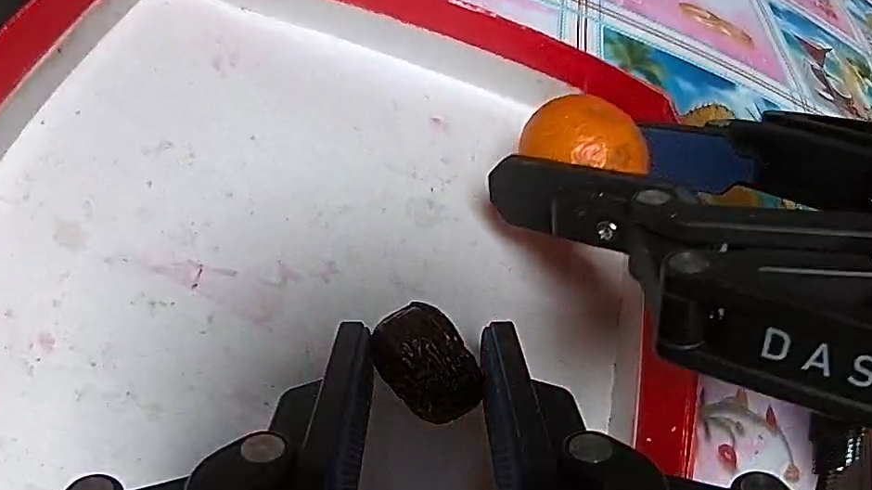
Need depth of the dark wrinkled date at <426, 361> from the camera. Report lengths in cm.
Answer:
Its depth is about 11.1cm.
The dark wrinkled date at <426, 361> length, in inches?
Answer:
Probably 1.0in.
